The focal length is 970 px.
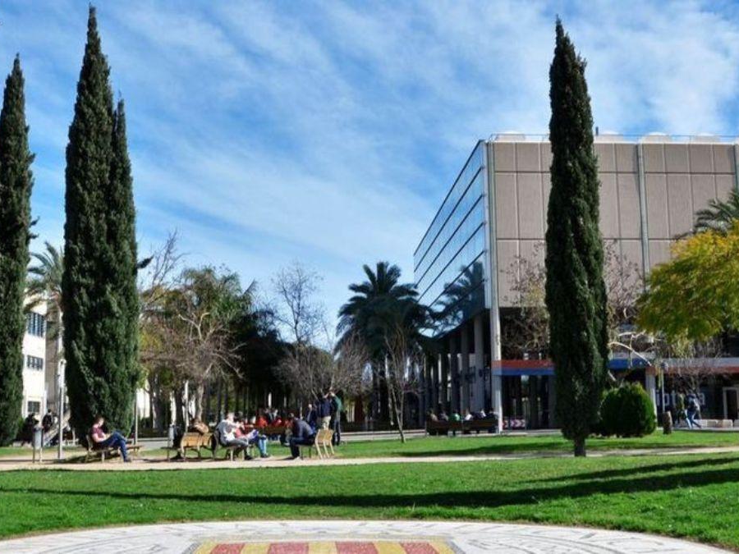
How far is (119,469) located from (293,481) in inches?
238

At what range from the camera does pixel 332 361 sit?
185 ft

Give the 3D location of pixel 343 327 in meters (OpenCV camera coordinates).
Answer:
(-1.62, 3.12, 60.42)

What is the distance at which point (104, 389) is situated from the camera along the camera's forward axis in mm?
25717

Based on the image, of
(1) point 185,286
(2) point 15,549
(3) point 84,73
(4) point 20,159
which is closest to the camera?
(2) point 15,549

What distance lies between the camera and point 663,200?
55708mm

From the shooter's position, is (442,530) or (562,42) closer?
(442,530)

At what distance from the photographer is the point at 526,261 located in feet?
162

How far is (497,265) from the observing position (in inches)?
2134

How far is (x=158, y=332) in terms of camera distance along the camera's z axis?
50133 mm

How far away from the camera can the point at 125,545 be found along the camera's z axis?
9.79m

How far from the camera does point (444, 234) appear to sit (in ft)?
250

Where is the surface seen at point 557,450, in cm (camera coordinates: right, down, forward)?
(494, 457, 2569)

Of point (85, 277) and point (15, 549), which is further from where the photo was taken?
point (85, 277)

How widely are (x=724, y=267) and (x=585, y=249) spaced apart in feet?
21.1

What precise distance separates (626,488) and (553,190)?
11.4 metres

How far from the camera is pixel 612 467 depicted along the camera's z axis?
1677 centimetres

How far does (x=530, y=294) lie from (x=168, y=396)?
28.0m

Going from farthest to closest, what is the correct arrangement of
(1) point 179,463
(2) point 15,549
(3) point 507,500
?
(1) point 179,463 > (3) point 507,500 > (2) point 15,549

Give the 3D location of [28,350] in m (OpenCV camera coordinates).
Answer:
(-22.81, 4.95, 63.95)

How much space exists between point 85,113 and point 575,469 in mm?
16922

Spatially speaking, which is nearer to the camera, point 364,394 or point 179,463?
point 179,463

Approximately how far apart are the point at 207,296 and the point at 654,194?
26.2 metres
